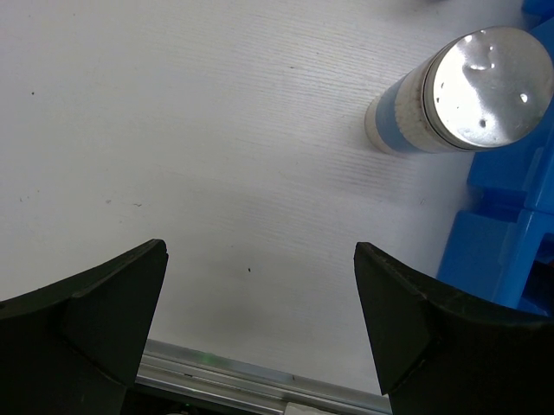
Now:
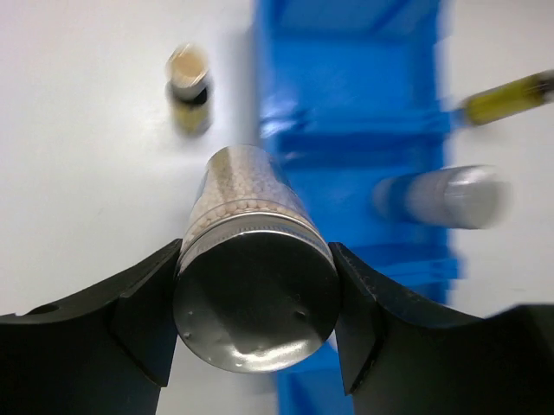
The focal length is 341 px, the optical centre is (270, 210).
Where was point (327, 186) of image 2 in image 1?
out of view
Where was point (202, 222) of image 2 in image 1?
moved
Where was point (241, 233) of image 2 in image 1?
moved
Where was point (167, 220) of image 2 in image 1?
[356, 107]
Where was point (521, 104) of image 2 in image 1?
out of view
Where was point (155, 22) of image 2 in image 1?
out of view
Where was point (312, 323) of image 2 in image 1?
moved
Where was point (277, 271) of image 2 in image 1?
moved
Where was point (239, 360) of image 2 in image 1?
moved
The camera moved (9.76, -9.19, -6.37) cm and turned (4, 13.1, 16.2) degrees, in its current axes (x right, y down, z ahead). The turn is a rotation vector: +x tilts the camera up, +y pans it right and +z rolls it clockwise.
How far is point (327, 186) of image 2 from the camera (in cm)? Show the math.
Same point in image 1: out of view, so can't triangulate
Depth ≈ 41.7 cm
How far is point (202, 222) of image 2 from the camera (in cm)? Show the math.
Same point in image 1: it moved, so can't triangulate
Depth ≈ 11.5 cm
